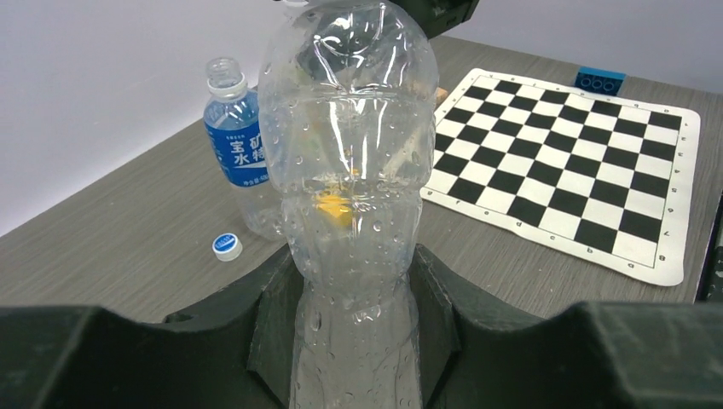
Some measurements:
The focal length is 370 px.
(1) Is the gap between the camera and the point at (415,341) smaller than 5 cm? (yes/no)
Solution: no
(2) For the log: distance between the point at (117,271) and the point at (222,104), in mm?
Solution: roughly 261 mm
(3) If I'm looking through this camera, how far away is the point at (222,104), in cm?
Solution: roughly 31.0 cm
